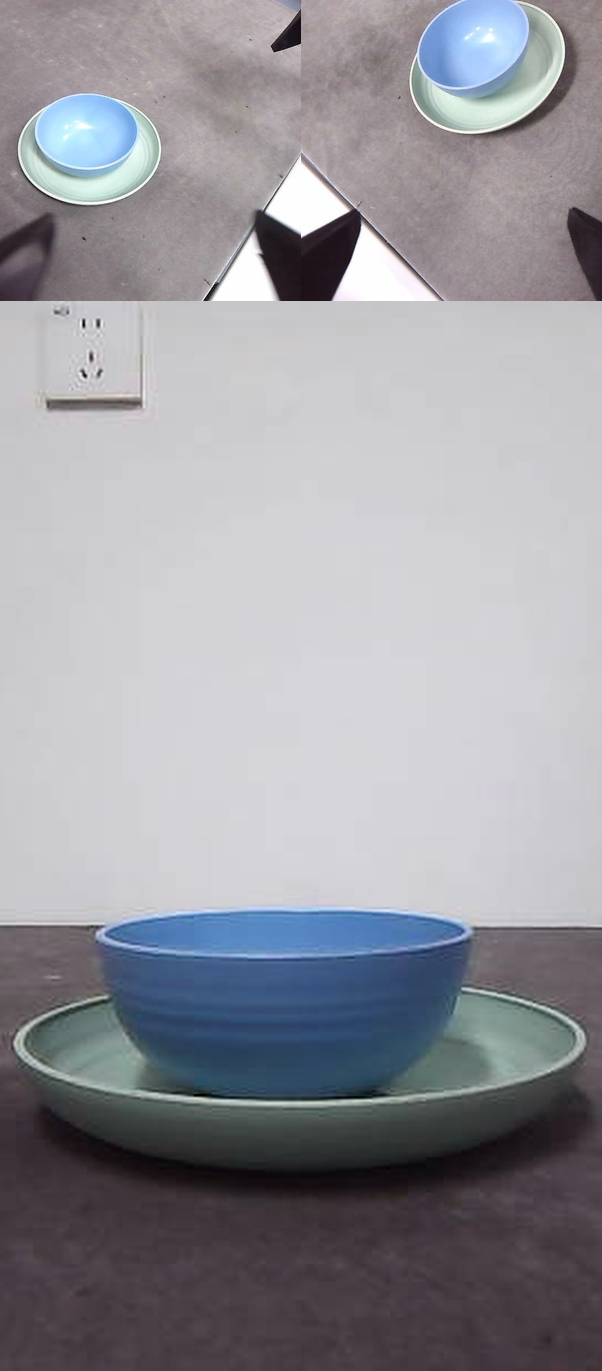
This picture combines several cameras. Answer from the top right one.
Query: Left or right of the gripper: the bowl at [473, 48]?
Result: right
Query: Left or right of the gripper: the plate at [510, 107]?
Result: right
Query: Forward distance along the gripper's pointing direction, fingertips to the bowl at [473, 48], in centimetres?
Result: 30.3
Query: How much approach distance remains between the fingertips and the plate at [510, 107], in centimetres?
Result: 23.4
